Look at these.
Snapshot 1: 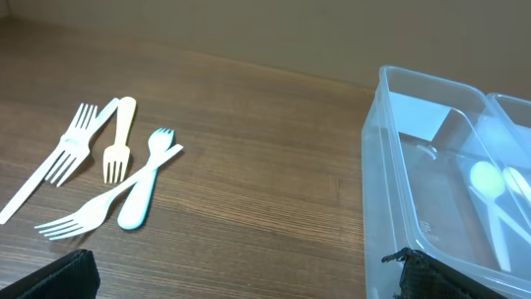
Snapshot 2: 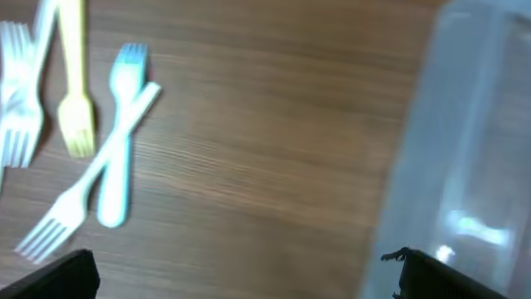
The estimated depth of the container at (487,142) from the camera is 11.4 in.
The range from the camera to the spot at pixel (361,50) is 11.5 in.
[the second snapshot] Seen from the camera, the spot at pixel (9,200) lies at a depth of 10.1 in.
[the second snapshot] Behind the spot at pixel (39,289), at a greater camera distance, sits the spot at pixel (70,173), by 7.6 in.
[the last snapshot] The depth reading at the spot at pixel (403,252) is 10.8 in.
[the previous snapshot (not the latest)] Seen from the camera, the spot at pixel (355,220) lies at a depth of 13.2 in.
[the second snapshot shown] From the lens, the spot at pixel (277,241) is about 10.6 in away.
